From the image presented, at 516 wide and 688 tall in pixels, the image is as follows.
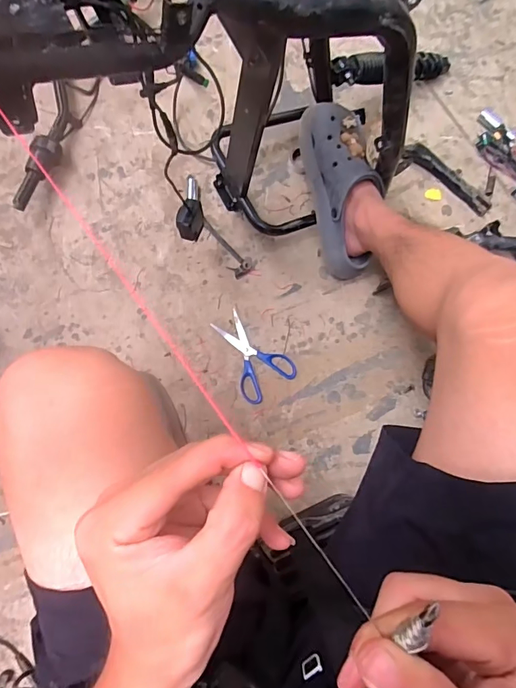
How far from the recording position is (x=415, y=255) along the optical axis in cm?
50.3

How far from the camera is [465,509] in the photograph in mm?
341

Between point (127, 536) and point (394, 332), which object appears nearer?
point (127, 536)

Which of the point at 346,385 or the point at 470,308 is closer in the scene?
the point at 470,308

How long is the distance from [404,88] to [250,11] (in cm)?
21.7

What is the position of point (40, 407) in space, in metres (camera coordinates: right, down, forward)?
(-0.128, 0.037, 0.259)

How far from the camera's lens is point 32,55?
26.9cm

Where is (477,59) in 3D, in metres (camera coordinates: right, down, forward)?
(0.414, -0.538, 0.831)

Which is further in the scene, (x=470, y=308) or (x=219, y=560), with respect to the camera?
(x=470, y=308)

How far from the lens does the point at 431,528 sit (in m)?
0.365

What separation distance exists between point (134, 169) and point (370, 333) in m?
0.518

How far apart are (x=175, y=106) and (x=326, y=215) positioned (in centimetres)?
37.6

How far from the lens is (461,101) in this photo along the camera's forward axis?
0.818m

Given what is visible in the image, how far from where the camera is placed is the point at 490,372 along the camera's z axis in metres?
0.346

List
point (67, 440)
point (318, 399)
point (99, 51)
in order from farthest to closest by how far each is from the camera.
point (318, 399) → point (99, 51) → point (67, 440)

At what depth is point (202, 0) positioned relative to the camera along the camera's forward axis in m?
0.317

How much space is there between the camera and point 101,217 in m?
0.785

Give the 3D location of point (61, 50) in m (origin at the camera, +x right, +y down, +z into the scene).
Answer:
(-0.124, -0.184, 0.277)

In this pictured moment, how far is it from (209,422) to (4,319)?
1.278ft

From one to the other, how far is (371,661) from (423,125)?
892 mm

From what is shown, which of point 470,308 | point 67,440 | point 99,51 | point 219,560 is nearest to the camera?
point 219,560

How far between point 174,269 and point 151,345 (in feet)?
0.458

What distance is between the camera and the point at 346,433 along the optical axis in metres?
0.730
